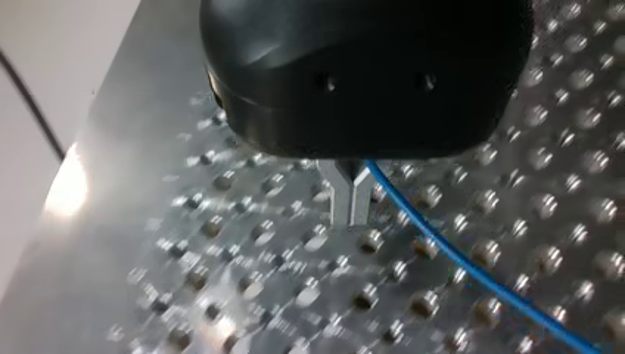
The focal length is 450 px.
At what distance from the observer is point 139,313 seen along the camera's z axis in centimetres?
16.0

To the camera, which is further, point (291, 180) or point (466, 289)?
point (291, 180)

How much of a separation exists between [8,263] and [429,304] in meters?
0.160

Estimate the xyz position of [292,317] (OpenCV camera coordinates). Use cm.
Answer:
(-0.9, 4.4, 15.4)

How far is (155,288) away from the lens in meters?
0.163

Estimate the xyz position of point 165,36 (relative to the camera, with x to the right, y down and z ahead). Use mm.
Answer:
(-76, -78, 225)

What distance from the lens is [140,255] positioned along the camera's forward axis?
0.558ft

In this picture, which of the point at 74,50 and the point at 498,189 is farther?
the point at 74,50

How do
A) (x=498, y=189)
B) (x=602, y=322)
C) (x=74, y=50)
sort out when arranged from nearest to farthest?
(x=602, y=322) → (x=498, y=189) → (x=74, y=50)

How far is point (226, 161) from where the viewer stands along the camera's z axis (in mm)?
187

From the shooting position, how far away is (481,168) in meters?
0.174

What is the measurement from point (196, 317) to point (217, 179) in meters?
0.056

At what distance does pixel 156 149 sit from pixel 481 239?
5.36 inches

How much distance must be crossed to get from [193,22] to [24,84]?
8.8 centimetres

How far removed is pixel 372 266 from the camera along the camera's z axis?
16.0 centimetres

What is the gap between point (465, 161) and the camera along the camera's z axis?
176 millimetres

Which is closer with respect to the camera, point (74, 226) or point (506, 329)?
point (506, 329)

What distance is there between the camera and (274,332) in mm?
152

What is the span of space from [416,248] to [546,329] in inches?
1.88

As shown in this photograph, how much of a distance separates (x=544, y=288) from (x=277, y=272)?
0.091 m

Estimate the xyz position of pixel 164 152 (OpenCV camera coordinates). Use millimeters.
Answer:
(-65, -16, 192)

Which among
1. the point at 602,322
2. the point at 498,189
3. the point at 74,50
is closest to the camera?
the point at 602,322

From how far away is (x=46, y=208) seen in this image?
0.184 m
